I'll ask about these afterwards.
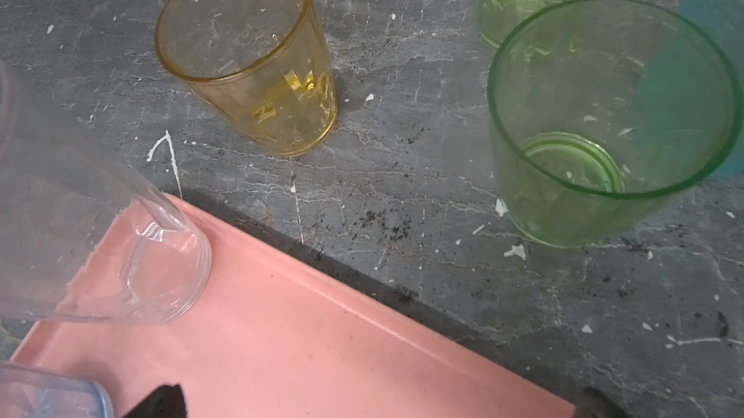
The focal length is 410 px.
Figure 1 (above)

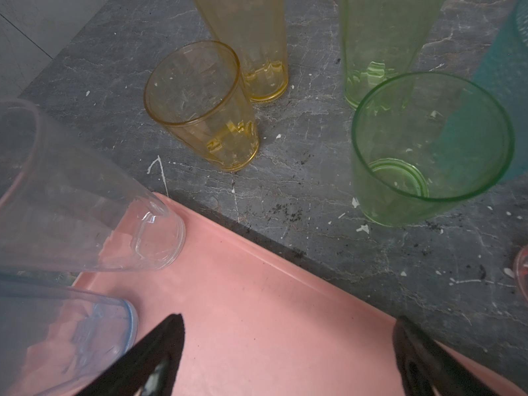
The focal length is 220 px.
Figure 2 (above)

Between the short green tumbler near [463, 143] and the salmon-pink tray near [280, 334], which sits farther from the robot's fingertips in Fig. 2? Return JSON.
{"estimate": "short green tumbler"}

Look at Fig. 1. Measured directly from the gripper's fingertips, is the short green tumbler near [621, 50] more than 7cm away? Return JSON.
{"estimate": true}

